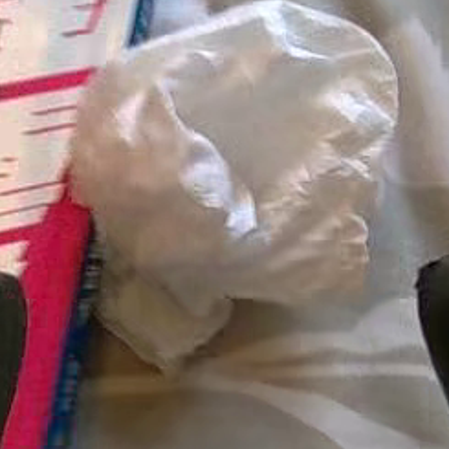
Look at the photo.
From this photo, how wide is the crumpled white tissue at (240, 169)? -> 5.8 centimeters
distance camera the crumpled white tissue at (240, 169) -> 12.5 centimeters
